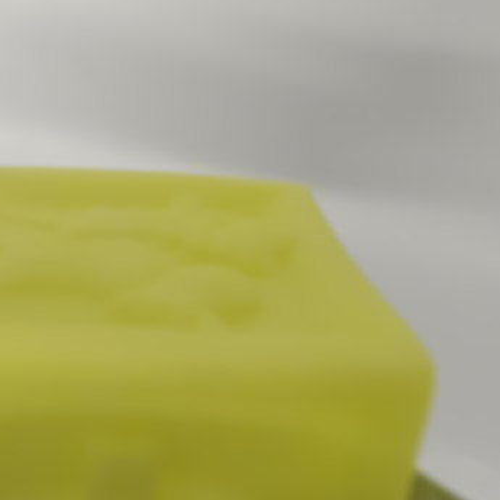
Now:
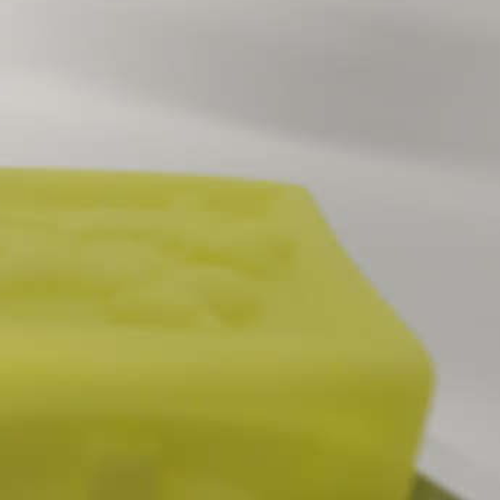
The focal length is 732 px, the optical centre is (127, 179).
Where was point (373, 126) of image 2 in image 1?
[428, 164]
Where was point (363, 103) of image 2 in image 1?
[416, 136]
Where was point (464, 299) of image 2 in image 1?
out of view
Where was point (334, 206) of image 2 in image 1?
[378, 260]
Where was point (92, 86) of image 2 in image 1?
[80, 115]
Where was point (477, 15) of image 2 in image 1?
out of view
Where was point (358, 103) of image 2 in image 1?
[410, 136]
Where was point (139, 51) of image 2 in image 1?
[139, 72]
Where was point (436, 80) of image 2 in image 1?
out of view
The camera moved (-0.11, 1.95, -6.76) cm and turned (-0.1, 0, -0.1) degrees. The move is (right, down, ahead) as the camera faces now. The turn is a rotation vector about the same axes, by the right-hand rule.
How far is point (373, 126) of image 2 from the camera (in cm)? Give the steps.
Match in image 1: (428, 164)
Lens distortion: small
With the camera's turn undone = (428, 164) rotated by (0.1, 0, 0.1) degrees = (428, 163)
Disparity in x = 428 - 373 = 55 px
Pixels from centre = 428 - 127 = 301 px
Depth = (focal length × move right - pixels from centre × move ahead) / disparity = (732 × (-0.11) - 301 × (-6.76)) / 55 = (-80.52 - (-2034.76)) / 55 = 1954.24 / 55 = 35.5 cm
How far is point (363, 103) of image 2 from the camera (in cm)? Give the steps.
Match in image 1: (416, 136)
Lens distortion: small
With the camera's turn undone = (416, 136) rotated by (0.1, 0, 0.1) degrees = (416, 135)
Disparity in x = 416 - 363 = 53 px
Pixels from centre = 416 - 127 = 289 px
Depth = (focal length × move right - pixels from centre × move ahead) / disparity = (732 × (-0.11) - 289 × (-6.76)) / 53 = (-80.52 - (-1953.64)) / 53 = 1873.12 / 53 = 35.3 cm
